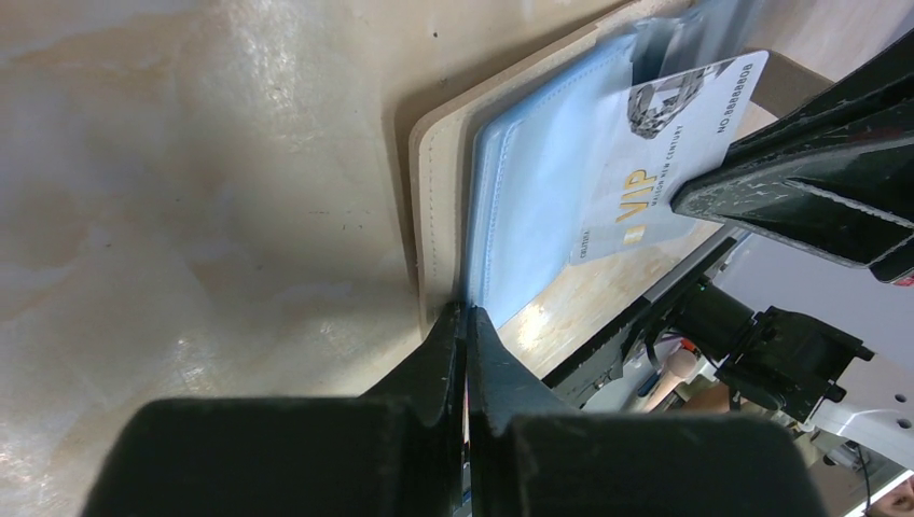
Question for the scene: gripper goes 3 centimetres ahead in its facing direction — is the silvery credit card located at [677, 123] still beyond it? (yes/no) Answer: Yes
How far do the fingertips need to slide left or right to match up with the silvery credit card located at [677, 123], in centimeters? Answer: Right 6.6 centimetres
